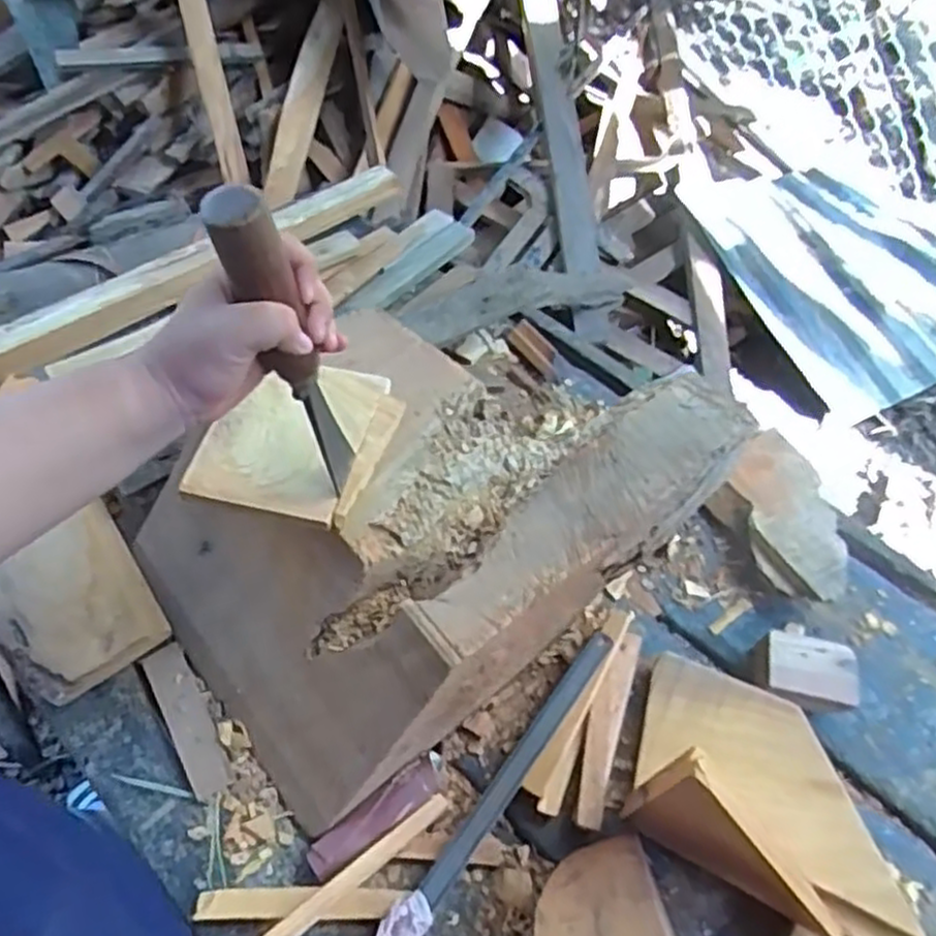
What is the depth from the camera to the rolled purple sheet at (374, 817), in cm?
61.3
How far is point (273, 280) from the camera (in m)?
0.461
